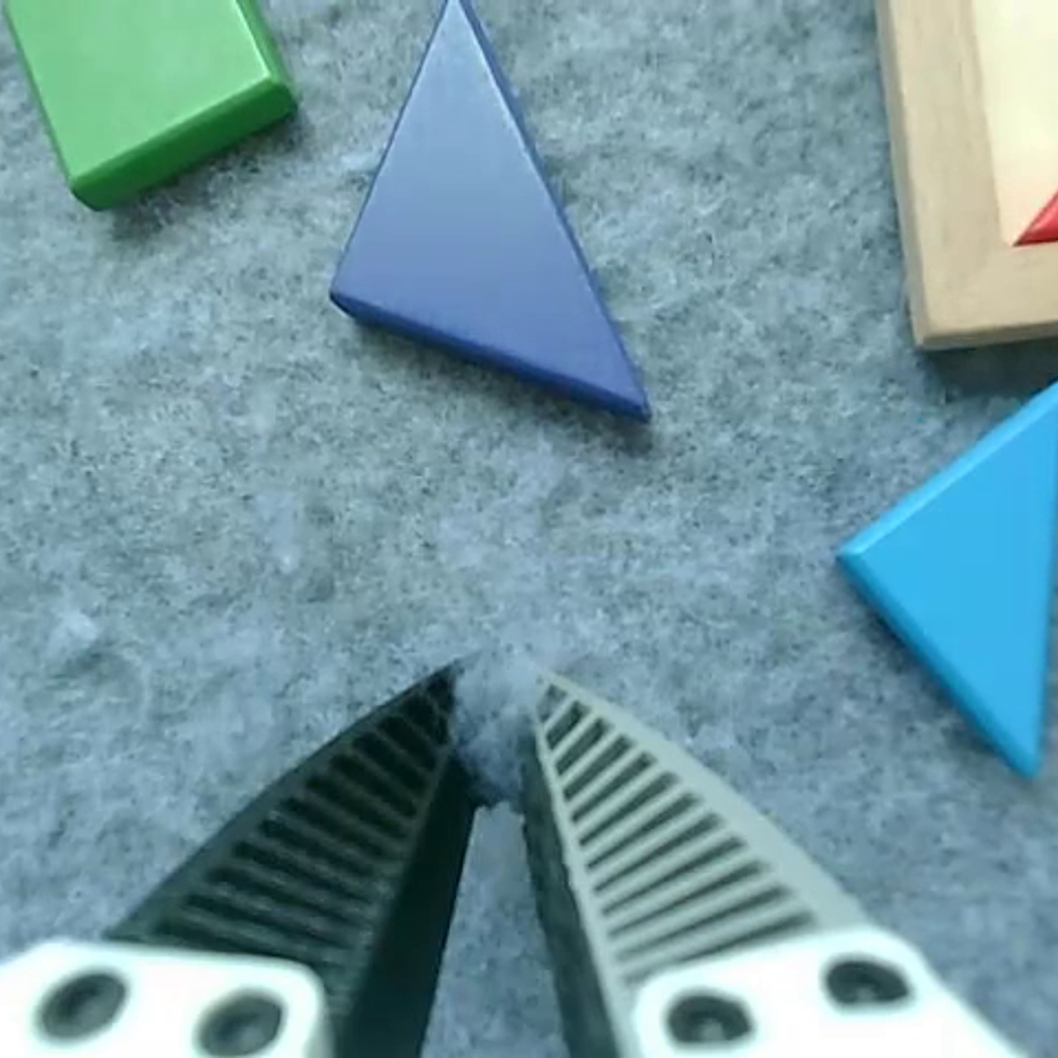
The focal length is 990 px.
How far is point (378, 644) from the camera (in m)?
0.137
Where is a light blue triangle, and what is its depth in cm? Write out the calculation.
Location: (977, 565)
Endpoints: (838, 558), (1053, 577)
Size in the image = √((1053 − 838)² + (577 − 558)²) = 216 px
Actual size ≈ 2.4 cm
Depth = focal length × actual size / size in the image = 990 × 2.4 / 216 = 11.0 cm
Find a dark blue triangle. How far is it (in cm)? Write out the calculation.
Location: (481, 232)
Endpoints: (338, 303), (559, 203)
Size in the image = √((559 − 338)² + (303 − 203)²) = 243 px
Actual size ≈ 3.2 cm
Depth = focal length × actual size / size in the image = 990 × 3.2 / 243 = 13.0 cm
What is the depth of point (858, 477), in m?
0.129
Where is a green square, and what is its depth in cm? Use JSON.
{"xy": [146, 87], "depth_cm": 14.2}
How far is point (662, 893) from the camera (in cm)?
8.7
